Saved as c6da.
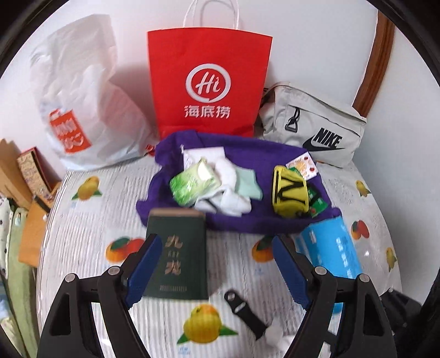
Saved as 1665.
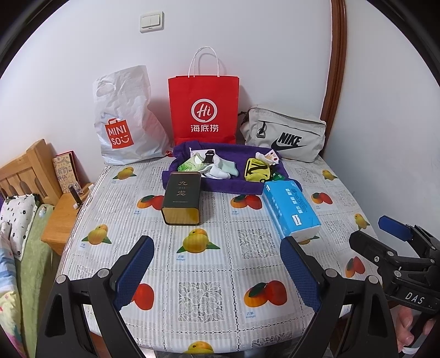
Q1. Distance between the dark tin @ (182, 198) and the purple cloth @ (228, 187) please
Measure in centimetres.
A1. 14.3 cm

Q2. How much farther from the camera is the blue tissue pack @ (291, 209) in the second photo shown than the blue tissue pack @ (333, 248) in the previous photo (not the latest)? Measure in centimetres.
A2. 13.6 cm

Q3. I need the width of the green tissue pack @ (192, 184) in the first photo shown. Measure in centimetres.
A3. 8.0 cm

